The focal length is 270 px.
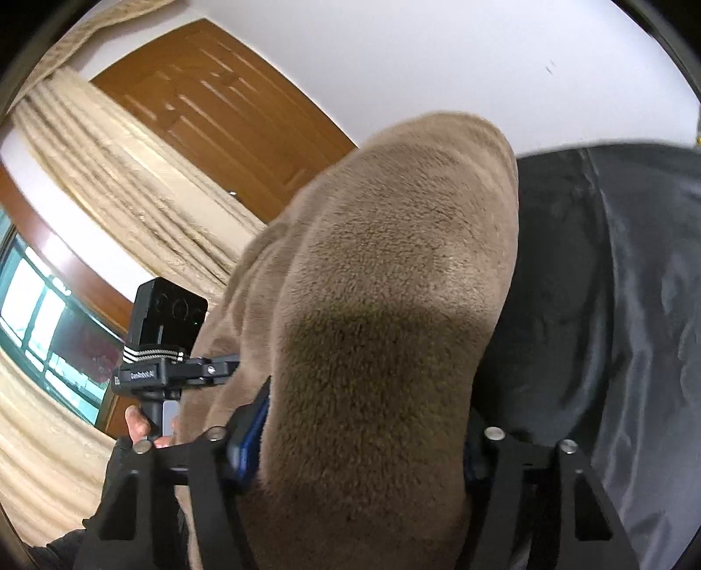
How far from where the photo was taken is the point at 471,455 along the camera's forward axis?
67 mm

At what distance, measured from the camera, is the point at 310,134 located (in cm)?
130.0

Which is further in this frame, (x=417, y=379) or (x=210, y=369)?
(x=210, y=369)

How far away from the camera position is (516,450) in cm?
6.2

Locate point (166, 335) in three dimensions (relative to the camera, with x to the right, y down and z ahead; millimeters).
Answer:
(-170, 27, 201)

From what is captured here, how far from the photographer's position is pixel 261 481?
6.4 cm

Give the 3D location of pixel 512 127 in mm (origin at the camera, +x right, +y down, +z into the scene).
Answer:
(760, -857, 922)

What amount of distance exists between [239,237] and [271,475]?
0.952 m

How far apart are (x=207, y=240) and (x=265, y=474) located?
0.953 m

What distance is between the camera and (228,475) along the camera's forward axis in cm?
6.0

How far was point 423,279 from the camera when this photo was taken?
0.241 ft

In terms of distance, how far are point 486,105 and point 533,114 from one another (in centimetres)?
23.3

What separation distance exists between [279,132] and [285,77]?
0.451 meters

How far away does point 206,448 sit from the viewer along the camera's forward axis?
0.213 ft

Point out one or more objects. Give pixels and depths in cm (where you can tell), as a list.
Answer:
- wooden door [228,114]: 99.0 cm
- dark sheet [614,285]

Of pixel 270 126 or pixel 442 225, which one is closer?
pixel 442 225

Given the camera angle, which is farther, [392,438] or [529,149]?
[529,149]

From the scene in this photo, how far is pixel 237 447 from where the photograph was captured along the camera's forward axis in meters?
0.068
